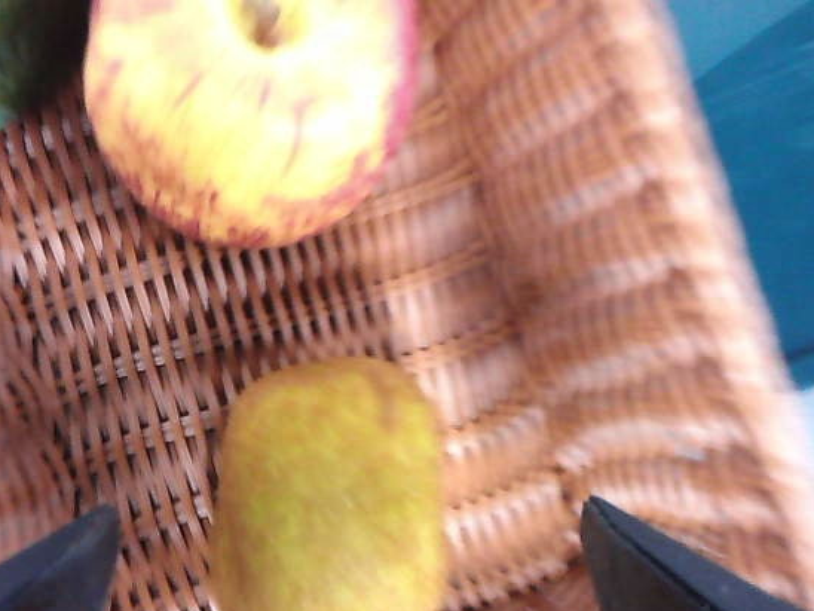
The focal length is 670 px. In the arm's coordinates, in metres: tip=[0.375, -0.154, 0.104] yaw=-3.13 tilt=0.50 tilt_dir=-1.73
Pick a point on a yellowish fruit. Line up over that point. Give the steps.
Yellowish fruit: at (329, 513)
Where the gripper would land: (351, 512)
Error right in the image: about -0.005 m
Error up in the image: about -0.001 m
Image right, in the arm's axes = (cos(yaw), sin(yaw)) = (cos(-3.13), sin(-3.13)) = (-1.000, -0.012)
Image up, in the arm's axes = (-sin(yaw), cos(yaw)) = (0.012, -1.000)
Move = error right * image right + error up * image up = -0.005 * (-1.000, -0.012) + (-0.001) * (0.012, -1.000) = (0.005, 0.001) m
New position = tip + move = (0.375, -0.154) + (0.005, 0.001) = (0.380, -0.153) m
Distance to move = sqrt(0.005^2 + 0.001^2) = 0.005 m
Lined up before the move (within 0.02 m)? 0.005 < 0.02, so yes
